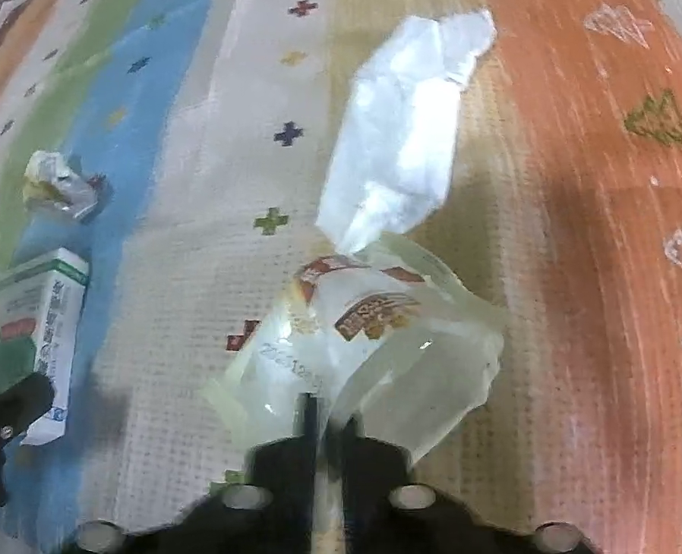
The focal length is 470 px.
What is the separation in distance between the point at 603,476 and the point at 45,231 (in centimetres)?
34.1

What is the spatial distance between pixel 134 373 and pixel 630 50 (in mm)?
303

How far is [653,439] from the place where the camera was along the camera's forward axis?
5.08 inches

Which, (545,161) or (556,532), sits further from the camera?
(545,161)

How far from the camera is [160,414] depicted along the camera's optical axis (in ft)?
0.60

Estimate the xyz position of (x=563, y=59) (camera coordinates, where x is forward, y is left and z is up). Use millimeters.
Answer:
(205, -116, 114)

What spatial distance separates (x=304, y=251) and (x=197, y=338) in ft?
0.20

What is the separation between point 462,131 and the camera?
20.5cm

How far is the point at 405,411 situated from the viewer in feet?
0.42

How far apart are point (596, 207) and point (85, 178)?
12.05 inches

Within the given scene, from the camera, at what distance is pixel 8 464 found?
0.672ft

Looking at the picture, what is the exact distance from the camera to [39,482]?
7.56 inches

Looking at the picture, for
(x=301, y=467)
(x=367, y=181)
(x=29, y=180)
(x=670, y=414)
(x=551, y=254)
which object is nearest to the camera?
(x=301, y=467)

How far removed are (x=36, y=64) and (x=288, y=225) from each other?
0.47 metres

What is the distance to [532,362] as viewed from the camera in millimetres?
152

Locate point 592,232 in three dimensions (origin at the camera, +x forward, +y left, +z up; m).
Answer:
(0.167, -0.100, 0.018)

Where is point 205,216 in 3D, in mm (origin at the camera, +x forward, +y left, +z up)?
(228, 68, 31)

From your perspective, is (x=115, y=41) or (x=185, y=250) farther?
(x=115, y=41)

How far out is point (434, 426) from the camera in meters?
0.13

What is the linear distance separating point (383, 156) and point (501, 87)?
7.6 centimetres

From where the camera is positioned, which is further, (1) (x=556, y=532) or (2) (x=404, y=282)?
(2) (x=404, y=282)

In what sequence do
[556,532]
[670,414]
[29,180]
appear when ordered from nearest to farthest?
[556,532]
[670,414]
[29,180]

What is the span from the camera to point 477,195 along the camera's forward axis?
18.9cm
